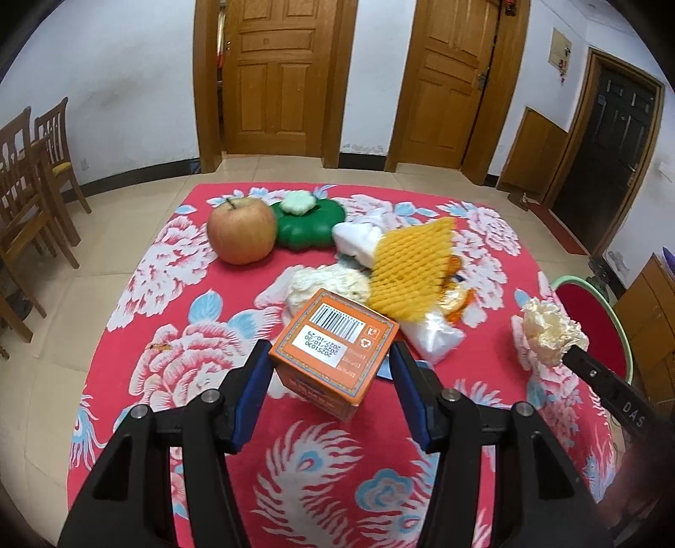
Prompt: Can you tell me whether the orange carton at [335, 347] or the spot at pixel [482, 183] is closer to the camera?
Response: The orange carton at [335, 347]

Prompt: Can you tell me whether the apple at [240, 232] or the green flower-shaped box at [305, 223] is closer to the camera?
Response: The apple

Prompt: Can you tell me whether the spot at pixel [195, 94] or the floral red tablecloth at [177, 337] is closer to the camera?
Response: The floral red tablecloth at [177, 337]

